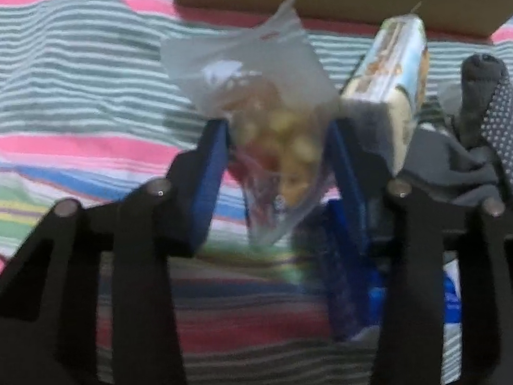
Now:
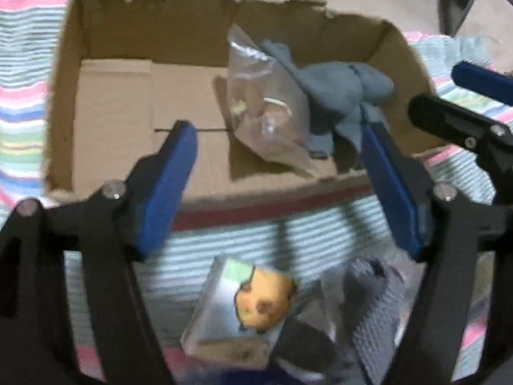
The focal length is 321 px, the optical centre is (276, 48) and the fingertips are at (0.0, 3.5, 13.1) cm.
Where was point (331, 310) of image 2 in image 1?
[449, 126]
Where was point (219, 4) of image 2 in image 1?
out of view
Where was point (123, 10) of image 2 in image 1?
out of view
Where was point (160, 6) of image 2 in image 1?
out of view
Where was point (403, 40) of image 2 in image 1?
out of view
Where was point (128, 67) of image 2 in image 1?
out of view
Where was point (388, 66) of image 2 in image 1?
out of view
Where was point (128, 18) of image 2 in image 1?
out of view
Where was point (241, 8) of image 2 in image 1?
out of view
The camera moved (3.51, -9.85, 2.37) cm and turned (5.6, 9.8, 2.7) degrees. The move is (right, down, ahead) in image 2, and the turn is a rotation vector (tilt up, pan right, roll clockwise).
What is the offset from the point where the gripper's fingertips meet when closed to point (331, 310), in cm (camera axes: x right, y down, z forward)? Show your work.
Match in image 1: (449, 126)
Lens distortion: too large to triangulate
Depth ≈ 13.9 cm
Right of the camera ≈ 3.2 cm
Down from the camera ≈ 15.4 cm
Offset = (right, down, depth) − fingertips = (3.2, 15.4, 13.9) − (0.0, 3.5, 13.1) = (3.2, 11.9, 0.8) cm
Between the fingers? no
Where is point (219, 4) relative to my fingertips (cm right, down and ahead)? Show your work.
Match in image 1: out of view, so can't triangulate
Depth ≈ 20.6 cm
Right of the camera = (x − centre x) × depth ÷ focal length = (219 − 276) × 20.6 ÷ 321 = -3.7 cm
Down from the camera = (y − centre y) × depth ÷ focal length = (4 − 48) × 20.6 ÷ 321 = -2.8 cm
Offset = (right, down, depth) − fingertips = (-3.7, -2.8, 20.6) − (0.0, 3.5, 13.1) = (-3.7, -6.3, 7.5) cm
Between the fingers? no
